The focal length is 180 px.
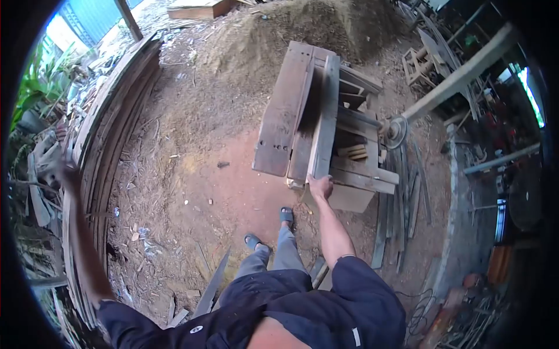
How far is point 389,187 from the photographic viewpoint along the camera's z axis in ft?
2.76

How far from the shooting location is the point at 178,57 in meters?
1.68

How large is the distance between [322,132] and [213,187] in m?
1.03

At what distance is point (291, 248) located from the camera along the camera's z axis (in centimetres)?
81.9

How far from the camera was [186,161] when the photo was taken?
1.46m

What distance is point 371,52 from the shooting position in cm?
197.2

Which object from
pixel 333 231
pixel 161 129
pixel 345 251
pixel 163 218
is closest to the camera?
pixel 345 251

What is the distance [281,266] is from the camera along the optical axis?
686 millimetres

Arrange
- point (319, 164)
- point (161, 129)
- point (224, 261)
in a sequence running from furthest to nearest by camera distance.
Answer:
1. point (161, 129)
2. point (224, 261)
3. point (319, 164)

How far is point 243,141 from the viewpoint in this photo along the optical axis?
1.51 metres

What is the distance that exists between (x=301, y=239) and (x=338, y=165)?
833 millimetres

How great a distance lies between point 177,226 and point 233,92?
1.37 meters

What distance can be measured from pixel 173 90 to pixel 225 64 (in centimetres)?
66.7

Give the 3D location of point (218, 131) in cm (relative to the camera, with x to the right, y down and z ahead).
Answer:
(-57.1, -38.5, 157.1)

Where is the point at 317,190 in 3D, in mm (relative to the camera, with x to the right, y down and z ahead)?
(134, 62, 633)

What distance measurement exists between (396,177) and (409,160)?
1127mm

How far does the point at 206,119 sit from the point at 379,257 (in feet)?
7.10

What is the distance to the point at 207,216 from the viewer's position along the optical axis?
4.485 feet

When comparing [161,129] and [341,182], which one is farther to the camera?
[161,129]

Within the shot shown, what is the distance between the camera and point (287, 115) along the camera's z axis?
0.83 metres

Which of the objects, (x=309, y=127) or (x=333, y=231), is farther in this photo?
(x=309, y=127)

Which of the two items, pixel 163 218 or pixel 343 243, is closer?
pixel 343 243

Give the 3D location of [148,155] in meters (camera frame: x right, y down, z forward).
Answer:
(-1.280, -0.173, 1.390)
